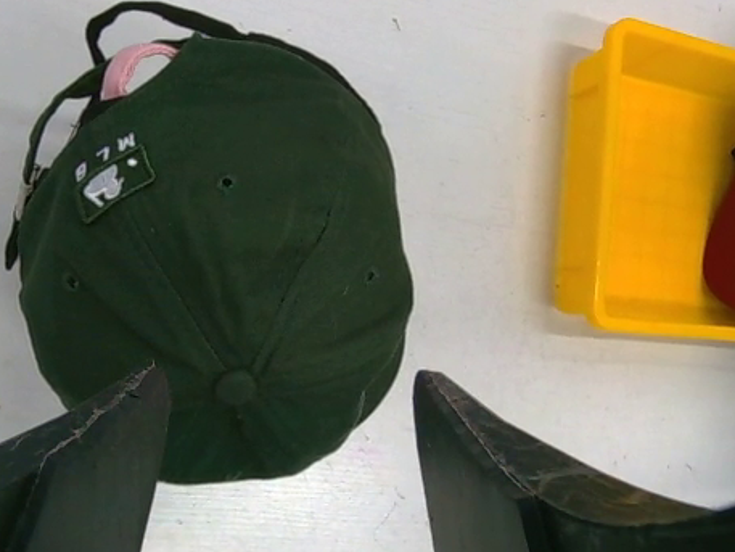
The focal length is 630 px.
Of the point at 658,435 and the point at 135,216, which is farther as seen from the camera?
the point at 658,435

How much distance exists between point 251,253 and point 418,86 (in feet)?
1.134

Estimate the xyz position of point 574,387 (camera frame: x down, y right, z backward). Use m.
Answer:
(0.099, 0.182, -0.570)

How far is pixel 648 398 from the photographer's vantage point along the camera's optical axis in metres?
0.603

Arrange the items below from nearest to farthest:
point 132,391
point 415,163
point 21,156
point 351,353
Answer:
point 132,391, point 351,353, point 21,156, point 415,163

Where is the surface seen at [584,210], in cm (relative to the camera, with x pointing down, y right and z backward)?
(-5.3, 17.7, -53.7)

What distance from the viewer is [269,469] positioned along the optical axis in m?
0.244

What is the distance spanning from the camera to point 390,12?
0.515 meters

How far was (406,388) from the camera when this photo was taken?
50.6 centimetres

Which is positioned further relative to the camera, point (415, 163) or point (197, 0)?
point (415, 163)

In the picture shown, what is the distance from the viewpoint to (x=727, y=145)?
64.8 cm

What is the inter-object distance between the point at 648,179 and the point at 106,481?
0.603m

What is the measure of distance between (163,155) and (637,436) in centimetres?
53.1

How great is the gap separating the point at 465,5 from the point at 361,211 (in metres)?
0.367

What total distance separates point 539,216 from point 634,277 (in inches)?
4.48

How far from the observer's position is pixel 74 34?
42.1 centimetres

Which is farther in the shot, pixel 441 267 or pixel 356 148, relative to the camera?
pixel 441 267

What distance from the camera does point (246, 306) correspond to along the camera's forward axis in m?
0.218

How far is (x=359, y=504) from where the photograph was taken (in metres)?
0.486

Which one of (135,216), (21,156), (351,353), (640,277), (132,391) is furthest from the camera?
(640,277)

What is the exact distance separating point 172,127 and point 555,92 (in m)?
0.436

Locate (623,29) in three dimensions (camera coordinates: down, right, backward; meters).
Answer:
(-0.194, 0.201, -0.527)

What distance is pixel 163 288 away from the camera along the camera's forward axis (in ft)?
0.691
